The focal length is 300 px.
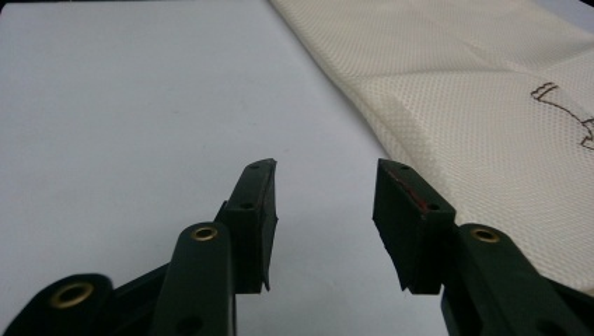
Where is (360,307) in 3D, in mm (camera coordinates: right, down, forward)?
(30, 65, 140)

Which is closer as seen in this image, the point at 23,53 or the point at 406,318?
the point at 406,318

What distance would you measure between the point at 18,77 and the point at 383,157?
25.4cm

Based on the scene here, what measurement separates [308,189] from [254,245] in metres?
0.105

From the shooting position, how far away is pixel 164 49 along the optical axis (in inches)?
9.85

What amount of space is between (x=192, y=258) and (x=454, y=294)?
5.9 centimetres

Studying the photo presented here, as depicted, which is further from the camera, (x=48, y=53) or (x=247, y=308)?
(x=48, y=53)

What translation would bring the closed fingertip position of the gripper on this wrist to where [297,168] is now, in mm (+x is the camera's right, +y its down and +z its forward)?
(-9, -6, 76)

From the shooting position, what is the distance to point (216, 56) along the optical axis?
0.254 meters

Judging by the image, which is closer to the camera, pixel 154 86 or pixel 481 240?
pixel 481 240

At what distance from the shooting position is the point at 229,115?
0.690 ft

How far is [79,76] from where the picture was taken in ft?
0.704

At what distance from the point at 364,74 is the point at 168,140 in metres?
0.165

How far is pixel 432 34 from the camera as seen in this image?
33.7 centimetres

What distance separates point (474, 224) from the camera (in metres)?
0.073

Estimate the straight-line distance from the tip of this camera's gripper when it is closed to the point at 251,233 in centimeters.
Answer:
4.4

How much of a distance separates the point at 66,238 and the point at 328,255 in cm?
12.6

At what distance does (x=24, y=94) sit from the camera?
196 mm

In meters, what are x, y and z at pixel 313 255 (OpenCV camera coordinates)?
(0.009, 0.045, 0.153)

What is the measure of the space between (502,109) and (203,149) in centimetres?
23.9

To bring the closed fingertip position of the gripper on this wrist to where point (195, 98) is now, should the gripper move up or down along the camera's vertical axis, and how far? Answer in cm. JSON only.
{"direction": "up", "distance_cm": 5.6}

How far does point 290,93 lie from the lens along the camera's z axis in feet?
0.775

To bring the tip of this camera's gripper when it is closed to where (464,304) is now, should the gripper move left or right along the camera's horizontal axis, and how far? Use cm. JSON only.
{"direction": "right", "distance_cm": 2.6}

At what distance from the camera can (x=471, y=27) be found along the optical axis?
0.365 meters

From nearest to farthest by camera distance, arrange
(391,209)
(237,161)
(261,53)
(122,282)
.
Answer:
(391,209), (122,282), (237,161), (261,53)

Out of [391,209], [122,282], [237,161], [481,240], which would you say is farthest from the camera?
[237,161]

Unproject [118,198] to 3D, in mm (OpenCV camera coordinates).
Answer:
(-93, 16, 159)
